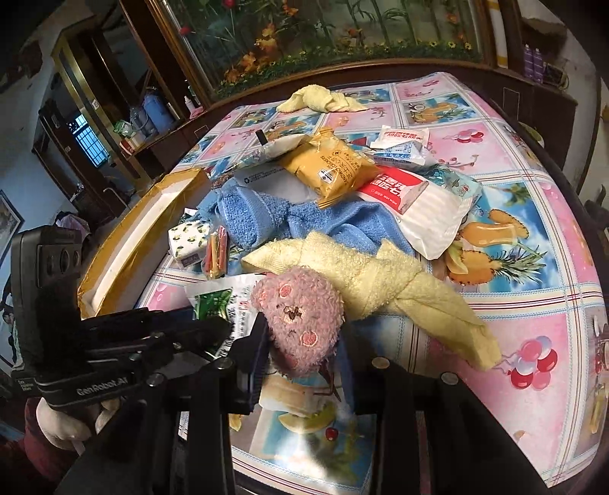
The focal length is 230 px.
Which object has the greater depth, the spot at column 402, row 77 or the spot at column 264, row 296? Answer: The spot at column 402, row 77.
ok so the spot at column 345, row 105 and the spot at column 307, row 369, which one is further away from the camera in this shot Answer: The spot at column 345, row 105.
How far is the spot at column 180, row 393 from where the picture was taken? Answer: ~0.063 meters.
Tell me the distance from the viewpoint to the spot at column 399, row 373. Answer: ~0.071 meters.
